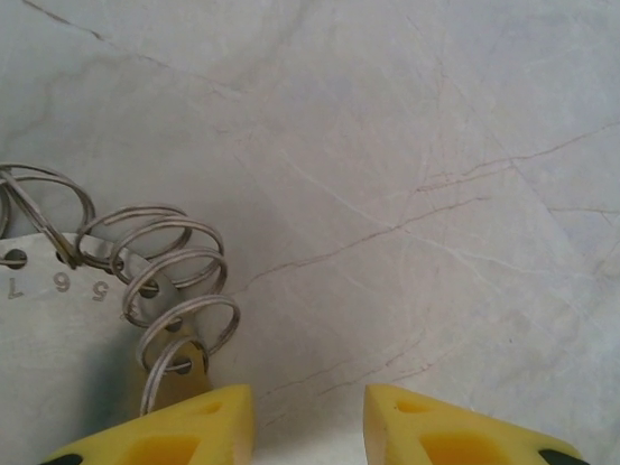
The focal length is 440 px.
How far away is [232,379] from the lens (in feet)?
0.330

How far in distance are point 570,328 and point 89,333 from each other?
4.86 inches

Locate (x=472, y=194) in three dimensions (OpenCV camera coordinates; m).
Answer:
(0.043, -0.010, 0.116)

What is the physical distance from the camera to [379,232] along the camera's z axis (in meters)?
0.110

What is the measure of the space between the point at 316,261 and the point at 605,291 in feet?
0.280

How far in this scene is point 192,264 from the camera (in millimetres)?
99

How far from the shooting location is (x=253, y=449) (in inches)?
3.97

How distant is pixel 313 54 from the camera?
108 millimetres

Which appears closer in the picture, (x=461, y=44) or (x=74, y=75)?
(x=74, y=75)

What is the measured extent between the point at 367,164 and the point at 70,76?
70 millimetres

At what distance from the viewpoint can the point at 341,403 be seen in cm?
10.6

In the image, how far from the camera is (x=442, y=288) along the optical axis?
0.113m

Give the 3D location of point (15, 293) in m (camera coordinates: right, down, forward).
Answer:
(-0.062, 0.013, 0.091)

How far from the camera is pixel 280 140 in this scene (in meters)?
0.105

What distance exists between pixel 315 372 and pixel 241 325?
0.021 m

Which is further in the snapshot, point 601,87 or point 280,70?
point 601,87
